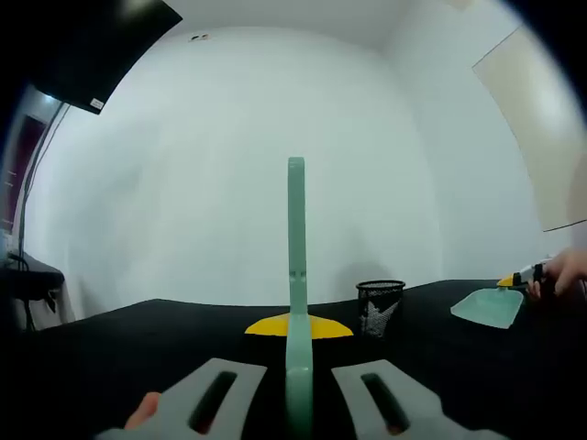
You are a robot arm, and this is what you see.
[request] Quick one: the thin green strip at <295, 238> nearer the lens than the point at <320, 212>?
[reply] yes
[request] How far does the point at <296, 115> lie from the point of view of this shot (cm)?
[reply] 67.6 cm
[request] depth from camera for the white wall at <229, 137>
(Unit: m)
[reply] 0.609 m
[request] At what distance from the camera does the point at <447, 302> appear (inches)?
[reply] 14.9 in
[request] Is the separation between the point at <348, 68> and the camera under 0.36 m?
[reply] no
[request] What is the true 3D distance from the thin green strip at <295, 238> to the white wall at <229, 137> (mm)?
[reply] 658 mm
